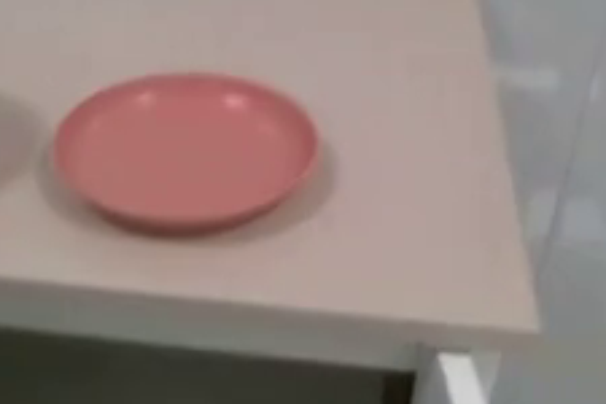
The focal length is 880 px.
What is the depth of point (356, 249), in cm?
50.6
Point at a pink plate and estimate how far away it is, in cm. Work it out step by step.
Position in the image: (181, 146)
Edges: (55, 152), (316, 152)
Size in pixels = 316 - 55 = 261 px
Physical size: about 16.6 cm
Distance = focal length * physical size / size in pixels = 880 * 16.6 / 261 = 56.0 cm
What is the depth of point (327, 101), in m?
0.644
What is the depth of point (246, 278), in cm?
48.5
